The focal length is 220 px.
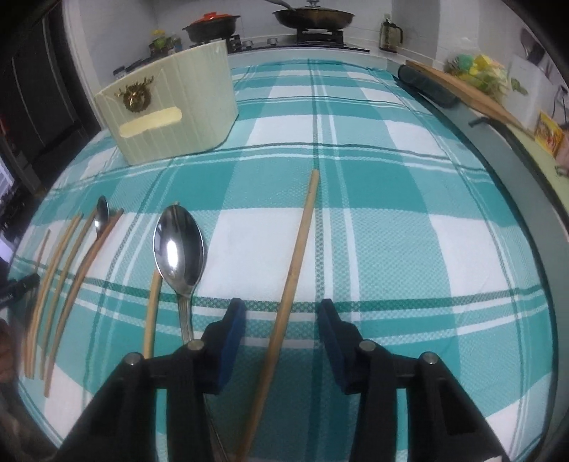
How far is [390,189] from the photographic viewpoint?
6.82 inches

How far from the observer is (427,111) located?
0.949ft

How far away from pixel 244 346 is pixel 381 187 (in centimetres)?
16.7

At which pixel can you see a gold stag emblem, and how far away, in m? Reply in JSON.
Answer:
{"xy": [137, 97], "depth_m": 0.154}

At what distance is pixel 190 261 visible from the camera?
0.449 feet

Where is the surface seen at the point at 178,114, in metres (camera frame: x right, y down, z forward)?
(-0.109, -0.140, 0.184)

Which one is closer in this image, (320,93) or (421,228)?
(421,228)

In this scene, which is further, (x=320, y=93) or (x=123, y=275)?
(x=320, y=93)

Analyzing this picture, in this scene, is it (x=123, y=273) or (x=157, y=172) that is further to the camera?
(x=157, y=172)

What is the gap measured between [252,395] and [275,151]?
8.44 inches

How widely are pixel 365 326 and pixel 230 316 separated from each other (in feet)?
0.251

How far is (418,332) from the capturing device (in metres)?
0.108

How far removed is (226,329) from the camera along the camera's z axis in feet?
0.297

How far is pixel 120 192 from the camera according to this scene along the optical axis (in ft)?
0.689

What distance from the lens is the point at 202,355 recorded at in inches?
2.82

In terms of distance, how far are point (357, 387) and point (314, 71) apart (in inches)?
24.42

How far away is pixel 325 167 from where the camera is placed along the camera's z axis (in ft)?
0.637

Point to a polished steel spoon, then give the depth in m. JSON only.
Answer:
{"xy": [179, 249], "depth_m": 0.135}

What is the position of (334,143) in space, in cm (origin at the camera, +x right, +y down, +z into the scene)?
(5.9, -11.4, 21.7)
